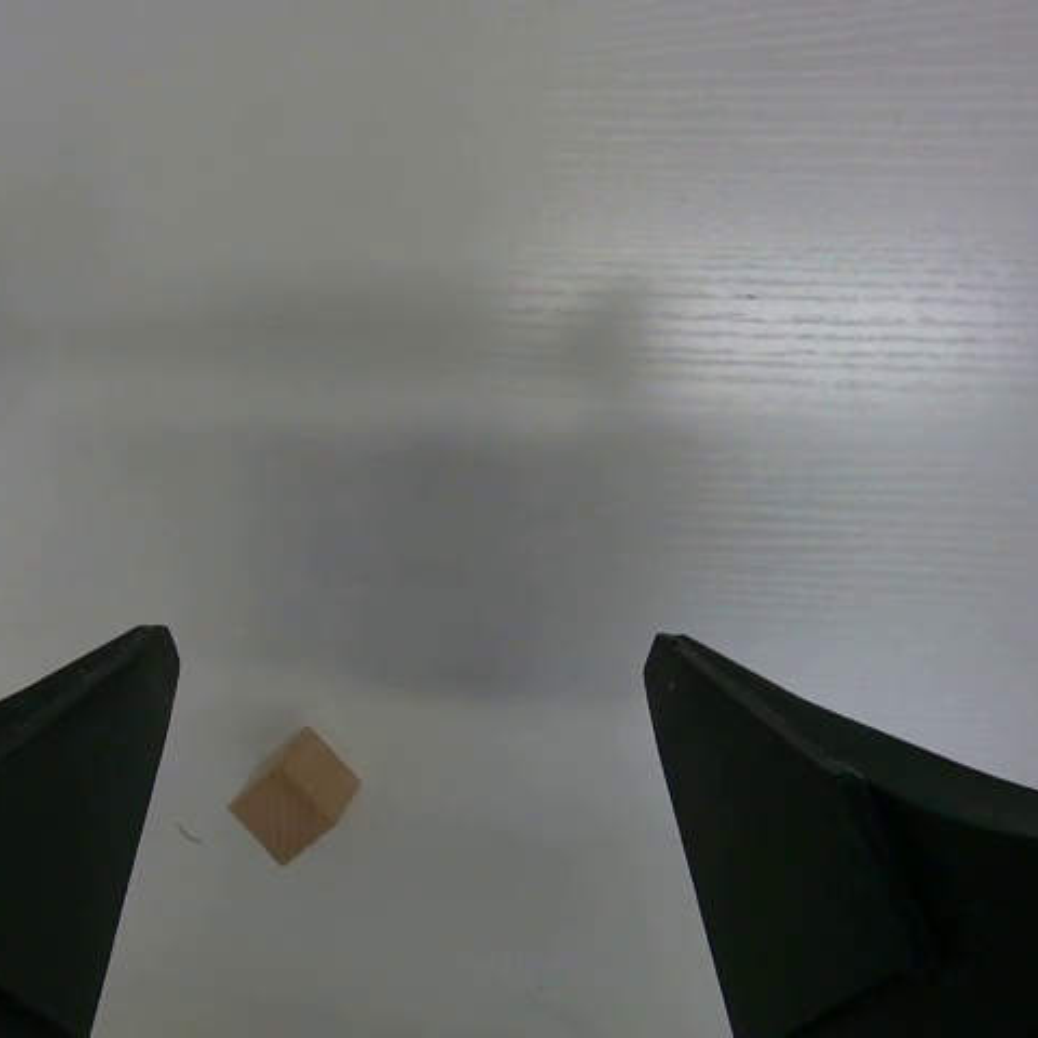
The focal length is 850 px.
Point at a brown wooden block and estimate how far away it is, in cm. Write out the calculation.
Location: (297, 799)
Edge pixels: (254, 836), (338, 758)
Apparent span = sqrt((338 - 254)**2 + (836 - 758)**2) = 115 px
Physical span ~ 4.0 cm
Depth = focal length * physical span / apparent span = 850 * 4.0 / 115 = 29.6 cm
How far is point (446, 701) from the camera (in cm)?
30.6
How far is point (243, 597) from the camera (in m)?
0.314
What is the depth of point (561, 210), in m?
0.263
